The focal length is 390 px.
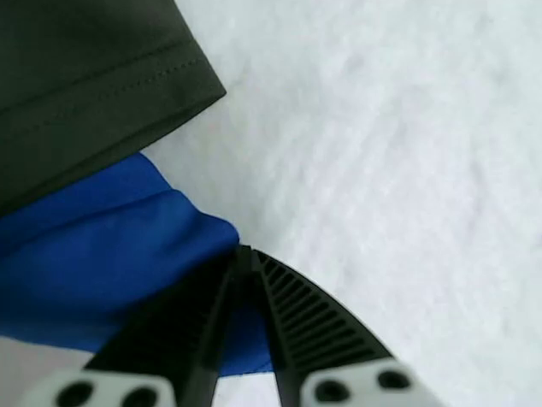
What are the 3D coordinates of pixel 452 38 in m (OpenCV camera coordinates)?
(0.054, -0.050, 0.118)

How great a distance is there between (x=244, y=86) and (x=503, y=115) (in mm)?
81

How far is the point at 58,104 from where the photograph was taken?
93 mm

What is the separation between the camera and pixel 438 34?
0.12 meters

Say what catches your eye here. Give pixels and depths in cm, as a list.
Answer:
- black shirt [83,74]: 9.6 cm
- blue shirt [91,263]: 9.9 cm

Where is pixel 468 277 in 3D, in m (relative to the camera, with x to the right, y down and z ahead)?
(0.066, 0.025, 0.132)

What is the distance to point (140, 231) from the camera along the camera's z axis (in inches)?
4.13

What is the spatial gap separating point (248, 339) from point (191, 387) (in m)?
0.04

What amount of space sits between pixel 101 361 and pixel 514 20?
143 millimetres

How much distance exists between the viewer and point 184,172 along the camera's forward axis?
125mm

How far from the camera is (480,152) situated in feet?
0.41

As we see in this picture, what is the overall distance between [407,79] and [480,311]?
0.266 feet

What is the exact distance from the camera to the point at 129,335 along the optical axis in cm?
8.6

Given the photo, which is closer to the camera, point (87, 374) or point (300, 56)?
point (87, 374)

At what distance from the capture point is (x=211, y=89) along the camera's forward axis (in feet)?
0.38

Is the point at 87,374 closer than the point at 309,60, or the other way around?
the point at 87,374

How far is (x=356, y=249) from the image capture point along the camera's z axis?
0.13 metres
